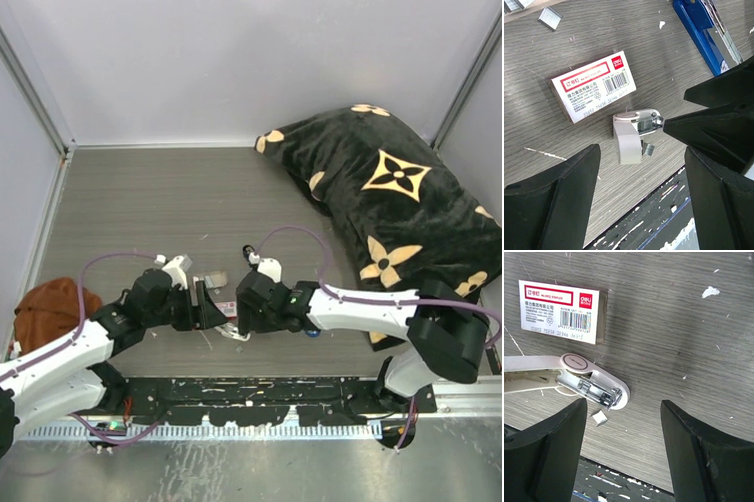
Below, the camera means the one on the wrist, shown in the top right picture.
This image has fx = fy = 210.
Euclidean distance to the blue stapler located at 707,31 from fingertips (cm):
19.0
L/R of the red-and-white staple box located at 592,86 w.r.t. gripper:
left
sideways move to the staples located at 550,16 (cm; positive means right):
-6.9
